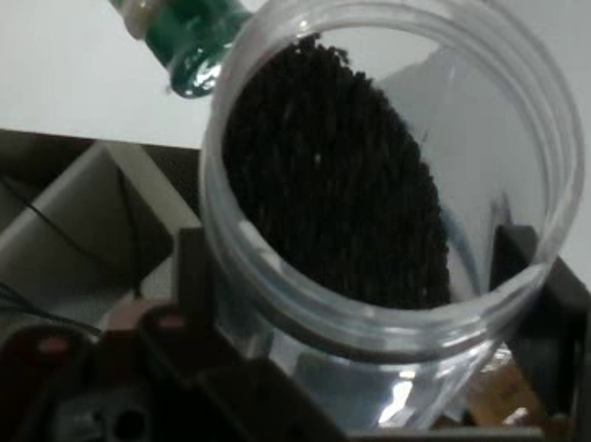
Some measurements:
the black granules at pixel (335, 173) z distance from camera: 19.6 cm
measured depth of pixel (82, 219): 140.9 cm
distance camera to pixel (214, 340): 13.8 cm
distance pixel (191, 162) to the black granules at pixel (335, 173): 121.9 cm
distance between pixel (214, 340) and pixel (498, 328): 5.3 cm
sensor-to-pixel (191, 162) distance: 140.3 cm
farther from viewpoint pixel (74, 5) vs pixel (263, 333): pixel (74, 5)
